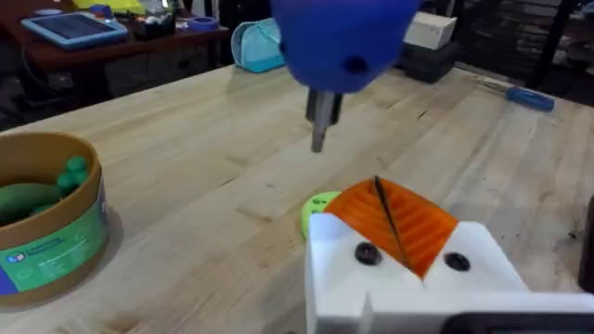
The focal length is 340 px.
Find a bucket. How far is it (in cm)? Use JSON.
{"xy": [46, 218], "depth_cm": 25.3}
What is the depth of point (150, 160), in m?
0.461
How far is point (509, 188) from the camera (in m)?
0.470
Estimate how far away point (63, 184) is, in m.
0.287
